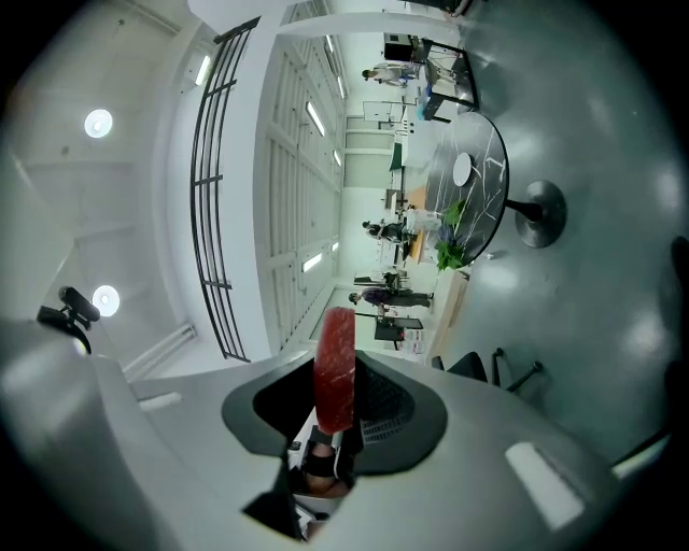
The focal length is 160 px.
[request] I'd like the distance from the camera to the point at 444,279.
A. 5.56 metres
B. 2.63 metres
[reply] B
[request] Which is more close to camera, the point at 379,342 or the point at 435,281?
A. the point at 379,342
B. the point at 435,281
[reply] B
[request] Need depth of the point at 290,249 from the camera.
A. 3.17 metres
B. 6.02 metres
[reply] A
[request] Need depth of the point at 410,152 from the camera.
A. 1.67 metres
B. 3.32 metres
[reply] B
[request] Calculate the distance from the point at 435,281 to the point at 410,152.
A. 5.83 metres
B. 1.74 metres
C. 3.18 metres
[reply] C
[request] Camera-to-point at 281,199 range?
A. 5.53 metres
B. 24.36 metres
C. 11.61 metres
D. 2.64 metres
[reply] D
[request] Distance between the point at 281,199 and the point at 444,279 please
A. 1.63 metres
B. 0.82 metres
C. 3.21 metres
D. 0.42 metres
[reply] C
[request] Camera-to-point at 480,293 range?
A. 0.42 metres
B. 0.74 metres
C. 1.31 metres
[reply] C
